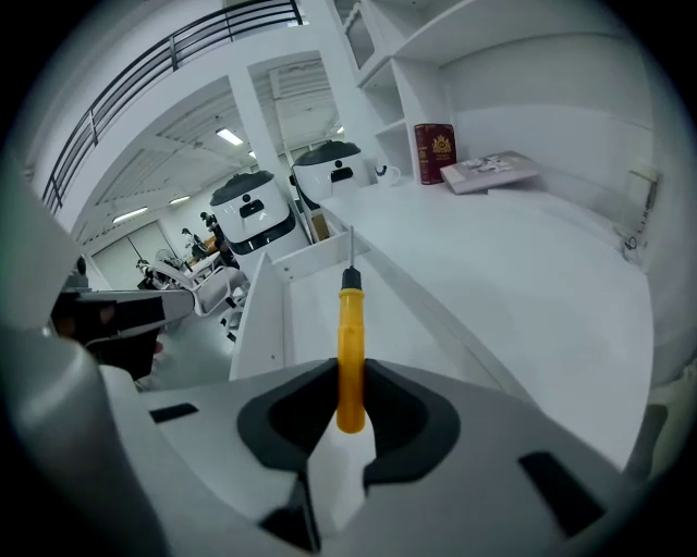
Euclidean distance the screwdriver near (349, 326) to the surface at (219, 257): 277.2 cm.
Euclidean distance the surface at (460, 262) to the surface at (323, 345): 25.1 cm.
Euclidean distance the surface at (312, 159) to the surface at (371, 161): 56.9 cm.
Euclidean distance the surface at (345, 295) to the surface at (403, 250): 13.5 cm.
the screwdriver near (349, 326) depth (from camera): 10.9 cm.
